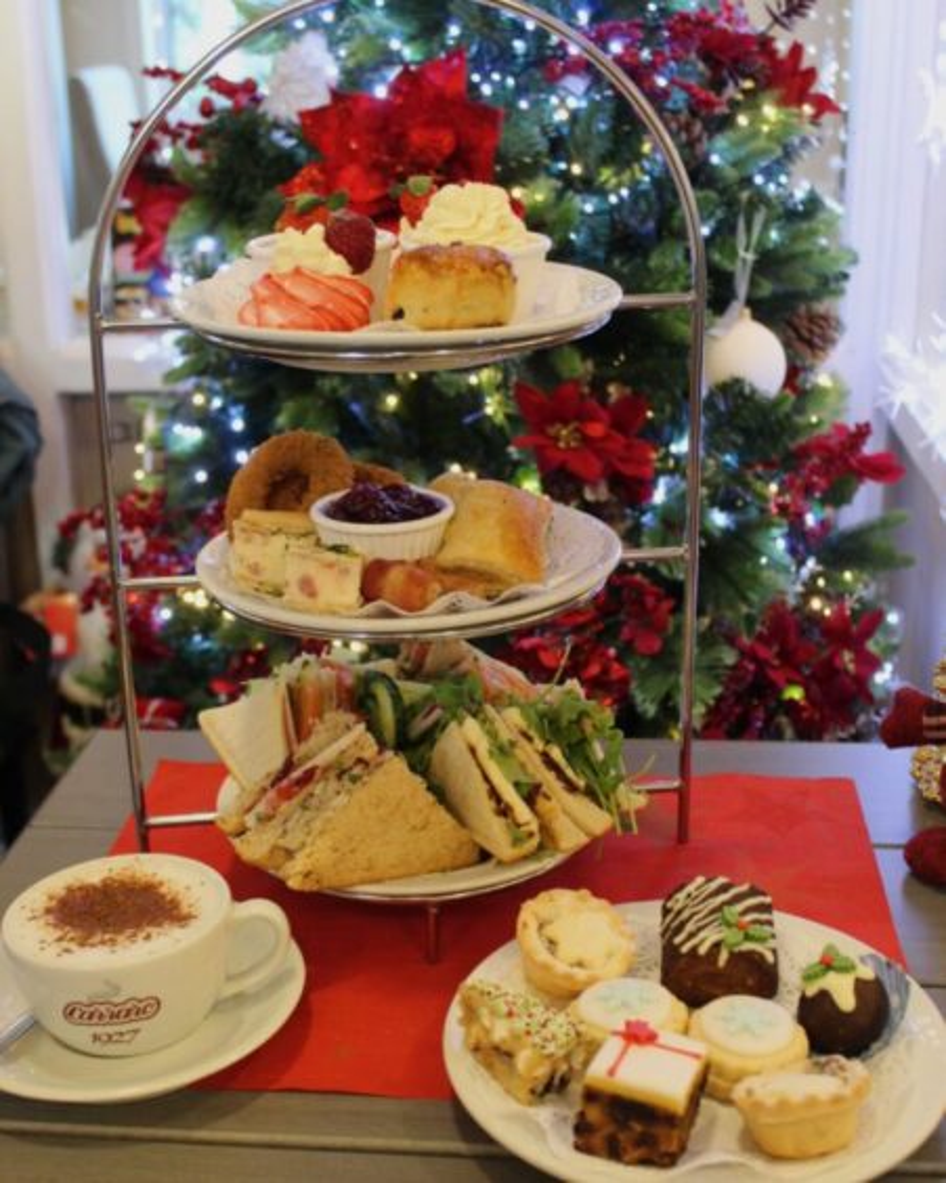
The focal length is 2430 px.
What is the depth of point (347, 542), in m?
1.16
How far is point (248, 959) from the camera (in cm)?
110.2
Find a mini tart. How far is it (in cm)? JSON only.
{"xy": [804, 1108], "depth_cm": 97.6}
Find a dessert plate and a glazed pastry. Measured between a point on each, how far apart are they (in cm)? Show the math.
Dessert plate: pixel (391, 338), depth: about 106.3 cm
Glazed pastry: pixel (640, 1095), depth: about 97.6 cm
Gap across the image: about 32.9 cm
Depth gap = 106.3 - 97.6 = 8.7 cm
Straight-line distance = sqrt(gap across the image^2 + depth gap^2) = sqrt(32.9^2 + 8.7^2) = 34.0 cm
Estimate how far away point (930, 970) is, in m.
1.14
